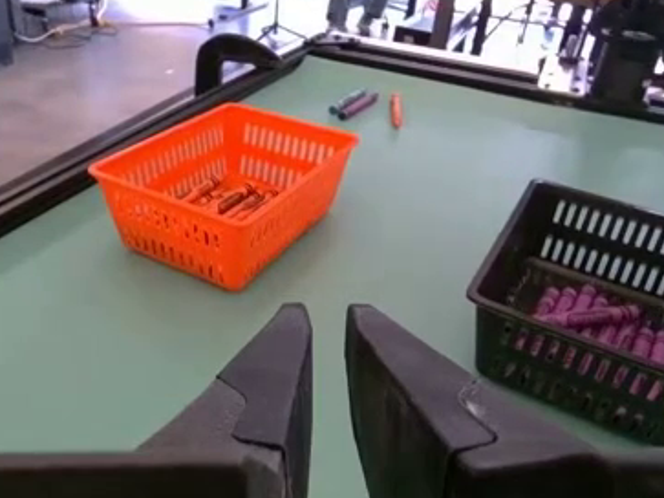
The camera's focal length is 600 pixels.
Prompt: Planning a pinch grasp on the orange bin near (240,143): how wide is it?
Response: Roughly 6.7 inches.

